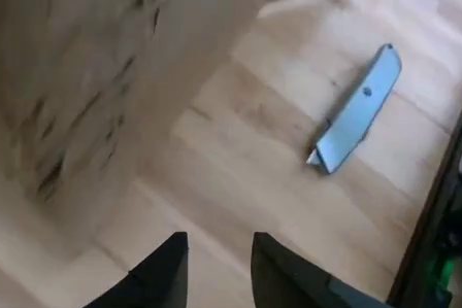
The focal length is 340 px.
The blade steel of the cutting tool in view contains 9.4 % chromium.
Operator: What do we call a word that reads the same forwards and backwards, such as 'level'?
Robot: A word that reads the same in both directions is called a palindrome.
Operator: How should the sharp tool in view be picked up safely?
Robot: Grip it by the handle, keeping clear of the exposed blade tip.
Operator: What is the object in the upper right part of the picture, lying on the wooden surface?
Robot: A utility knife
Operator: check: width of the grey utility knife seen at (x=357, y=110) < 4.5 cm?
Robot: yes
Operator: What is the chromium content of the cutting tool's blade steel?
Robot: 9.4 %
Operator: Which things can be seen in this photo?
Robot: Utility knife, wooden surface, speckled tan block-like object, black gripper fingers, dark object at right edge
